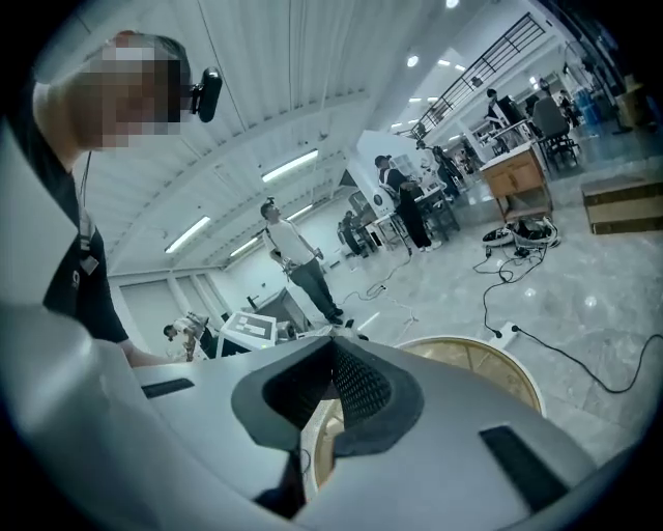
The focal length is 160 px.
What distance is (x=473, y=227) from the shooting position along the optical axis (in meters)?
1.903

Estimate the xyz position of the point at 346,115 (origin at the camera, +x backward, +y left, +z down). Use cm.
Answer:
(-243.4, -30.0, -286.9)

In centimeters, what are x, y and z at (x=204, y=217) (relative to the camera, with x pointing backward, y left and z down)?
(-240.7, 238.6, -80.6)

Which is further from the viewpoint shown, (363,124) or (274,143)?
(363,124)

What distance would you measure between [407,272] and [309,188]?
375.6cm

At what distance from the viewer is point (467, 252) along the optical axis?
1.527 meters

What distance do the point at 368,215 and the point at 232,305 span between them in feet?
16.917

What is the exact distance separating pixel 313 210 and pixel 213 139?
3.347m

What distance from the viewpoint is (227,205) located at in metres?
3.136

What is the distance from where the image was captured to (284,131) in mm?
2125

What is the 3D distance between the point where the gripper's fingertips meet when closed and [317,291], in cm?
206.0

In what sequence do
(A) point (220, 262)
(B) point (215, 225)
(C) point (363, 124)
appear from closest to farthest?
(C) point (363, 124), (B) point (215, 225), (A) point (220, 262)

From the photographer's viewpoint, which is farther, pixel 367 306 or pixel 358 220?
pixel 358 220

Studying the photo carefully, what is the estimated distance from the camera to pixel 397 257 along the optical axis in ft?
9.759

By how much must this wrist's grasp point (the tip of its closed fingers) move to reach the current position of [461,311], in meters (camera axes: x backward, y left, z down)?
(-0.843, -0.993, 0.338)

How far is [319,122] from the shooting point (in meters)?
2.336

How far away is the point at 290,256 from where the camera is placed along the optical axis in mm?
2024

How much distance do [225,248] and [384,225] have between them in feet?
15.546

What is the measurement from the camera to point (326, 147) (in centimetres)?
328.9

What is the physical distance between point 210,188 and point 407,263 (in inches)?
145.75

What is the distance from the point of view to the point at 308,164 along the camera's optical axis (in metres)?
3.601

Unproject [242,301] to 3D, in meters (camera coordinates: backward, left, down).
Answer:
(-4.475, 2.805, 1.306)

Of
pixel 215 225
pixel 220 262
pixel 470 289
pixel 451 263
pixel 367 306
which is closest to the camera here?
pixel 470 289

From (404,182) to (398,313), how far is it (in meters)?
1.873

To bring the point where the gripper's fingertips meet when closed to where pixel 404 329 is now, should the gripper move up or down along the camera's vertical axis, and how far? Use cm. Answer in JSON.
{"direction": "down", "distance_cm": 54.6}

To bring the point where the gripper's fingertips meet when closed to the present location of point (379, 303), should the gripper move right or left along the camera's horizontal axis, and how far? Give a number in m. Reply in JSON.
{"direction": "right", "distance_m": 0.608}

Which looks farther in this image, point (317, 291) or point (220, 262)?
point (220, 262)
